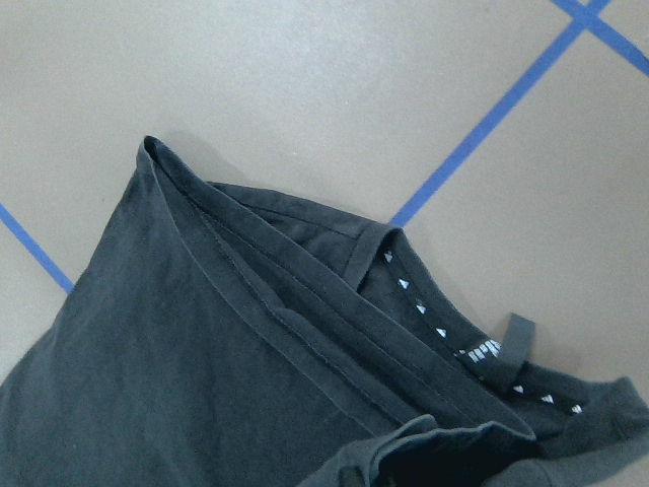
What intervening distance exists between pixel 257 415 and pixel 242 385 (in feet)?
0.079

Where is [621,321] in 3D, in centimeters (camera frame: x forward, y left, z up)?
(29.5, -18.6, -5.0)

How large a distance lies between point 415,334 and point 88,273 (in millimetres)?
260

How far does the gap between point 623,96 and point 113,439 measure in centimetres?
44.2

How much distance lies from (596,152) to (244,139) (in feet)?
0.787

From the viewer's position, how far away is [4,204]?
1.301 feet

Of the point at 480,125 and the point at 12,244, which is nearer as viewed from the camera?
the point at 480,125

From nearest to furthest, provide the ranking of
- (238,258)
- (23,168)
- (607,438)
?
(607,438) → (238,258) → (23,168)

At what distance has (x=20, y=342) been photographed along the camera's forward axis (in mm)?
391

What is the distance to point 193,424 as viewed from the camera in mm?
356

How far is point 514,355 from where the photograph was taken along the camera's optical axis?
300mm

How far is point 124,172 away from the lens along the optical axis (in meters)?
0.371

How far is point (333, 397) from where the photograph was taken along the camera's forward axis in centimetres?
32.5

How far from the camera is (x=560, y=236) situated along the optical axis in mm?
304

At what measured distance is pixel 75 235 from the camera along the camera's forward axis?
38.0 centimetres

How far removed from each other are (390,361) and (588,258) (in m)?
0.144

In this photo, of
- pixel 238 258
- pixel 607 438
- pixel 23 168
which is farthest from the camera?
pixel 23 168

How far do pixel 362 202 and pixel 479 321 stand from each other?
0.370 feet

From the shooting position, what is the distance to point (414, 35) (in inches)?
12.81

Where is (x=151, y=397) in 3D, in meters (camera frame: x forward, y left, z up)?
(0.362, 0.134, -0.120)

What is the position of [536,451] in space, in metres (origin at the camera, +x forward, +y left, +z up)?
(0.291, -0.131, -0.131)

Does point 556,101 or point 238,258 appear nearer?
point 556,101
